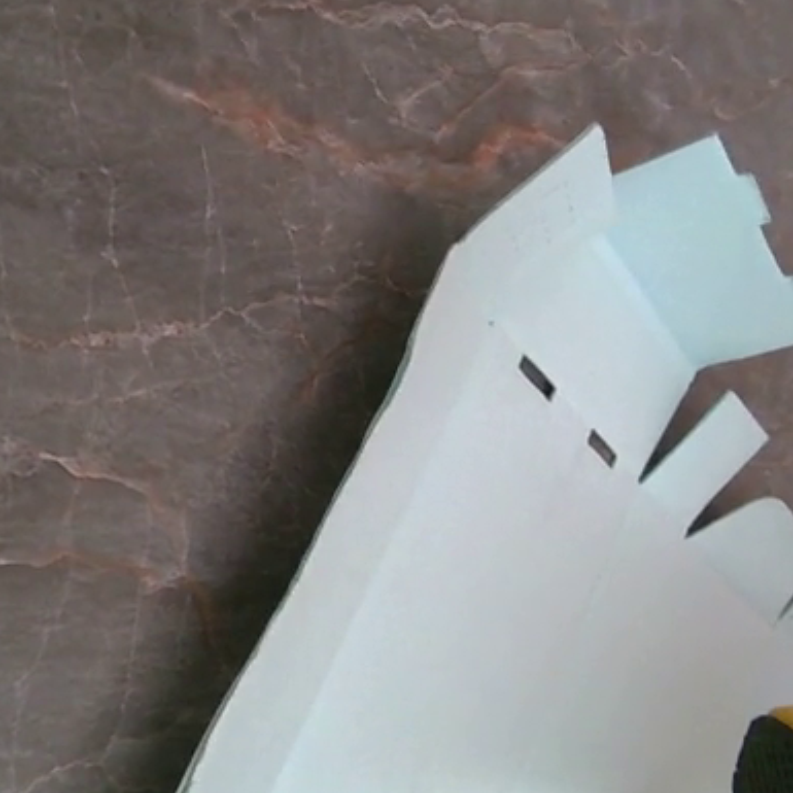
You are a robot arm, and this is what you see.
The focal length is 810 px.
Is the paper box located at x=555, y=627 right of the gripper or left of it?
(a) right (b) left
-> (a)
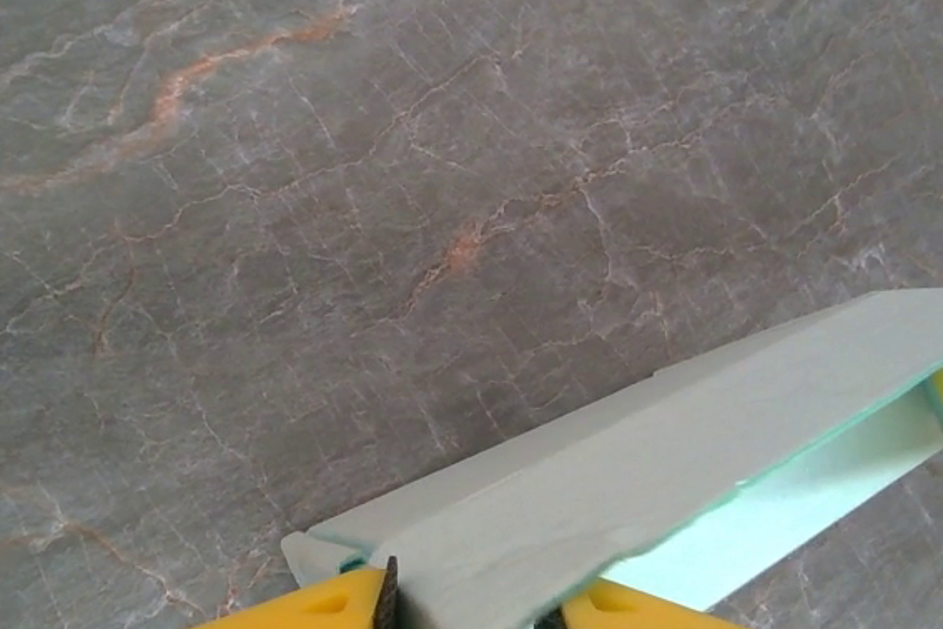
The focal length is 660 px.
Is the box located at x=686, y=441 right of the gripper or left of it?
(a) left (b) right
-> (b)
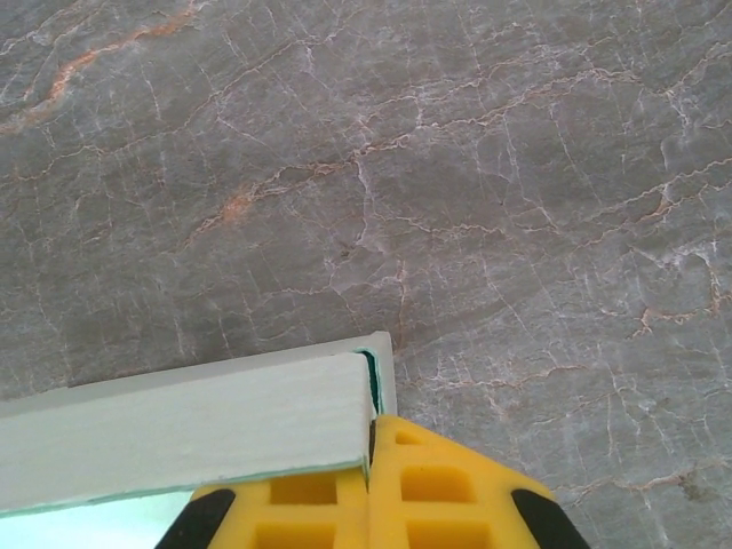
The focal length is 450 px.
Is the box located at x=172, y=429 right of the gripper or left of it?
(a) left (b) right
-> (a)
